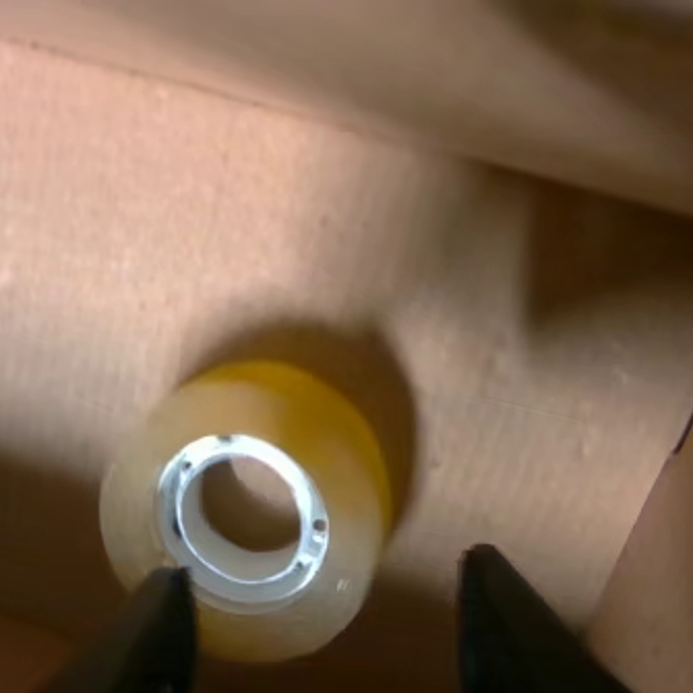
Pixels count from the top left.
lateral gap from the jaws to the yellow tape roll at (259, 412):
0.9 centimeters left.
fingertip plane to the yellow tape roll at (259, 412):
4.0 centimeters.
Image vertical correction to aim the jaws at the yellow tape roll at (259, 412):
Up.
